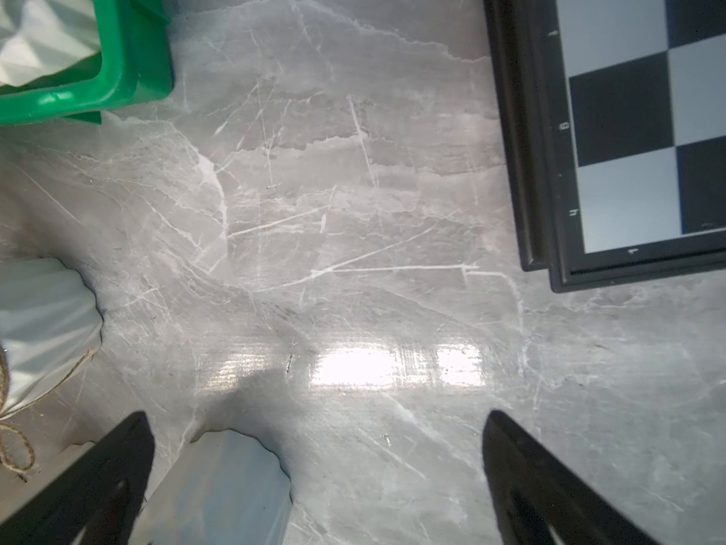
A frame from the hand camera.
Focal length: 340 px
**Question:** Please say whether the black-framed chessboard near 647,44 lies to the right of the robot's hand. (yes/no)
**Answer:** yes

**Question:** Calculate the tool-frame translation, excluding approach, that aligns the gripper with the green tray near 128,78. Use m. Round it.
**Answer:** 0.09 m to the left, 0.08 m up

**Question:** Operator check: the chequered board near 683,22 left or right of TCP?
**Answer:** right

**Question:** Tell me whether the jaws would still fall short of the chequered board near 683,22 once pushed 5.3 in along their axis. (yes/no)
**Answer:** no

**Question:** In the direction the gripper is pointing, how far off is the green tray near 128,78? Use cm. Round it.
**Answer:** ~11 cm

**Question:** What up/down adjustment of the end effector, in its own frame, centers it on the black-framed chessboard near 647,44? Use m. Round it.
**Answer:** 0.09 m up

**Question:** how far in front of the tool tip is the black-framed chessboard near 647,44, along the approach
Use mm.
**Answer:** ~90 mm

